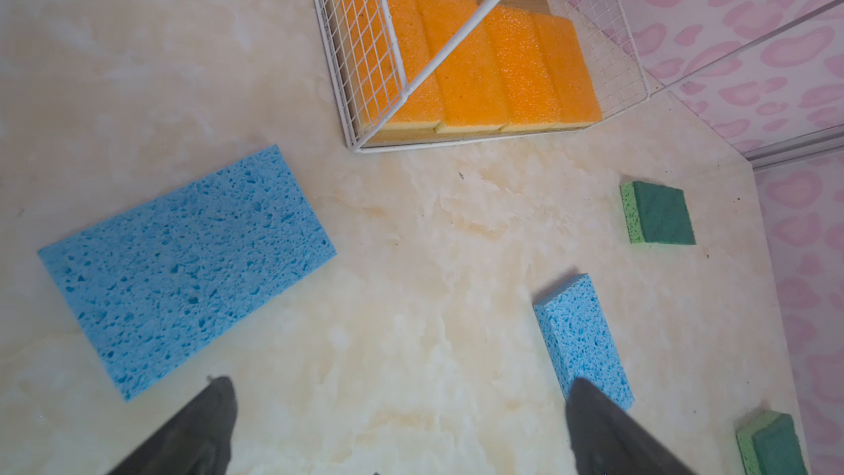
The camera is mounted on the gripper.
Q1. As a shutter curtain closes across the frame starting from the left, which is hidden last, the blue sponge @ (165, 273) or the green sponge @ (656, 211)?
A1. The green sponge

Q2. Rotate the picture so its right edge becomes the top. Is the green sponge @ (656, 211) now above or below the blue sponge @ (165, 273)?
A2. Above

Q3. By the rule that equal-sized things look smaller with distance, which of two equal-sized objects at these positions would seem largest, the green sponge @ (656, 211) or the blue sponge @ (165, 273)?
A3. The blue sponge

Q4. Suppose the lens is sharp at the distance of the orange sponge @ (532, 102). Is the blue sponge @ (165, 273) blurry from being in front of the focus or behind the focus?
A4. In front of the focus

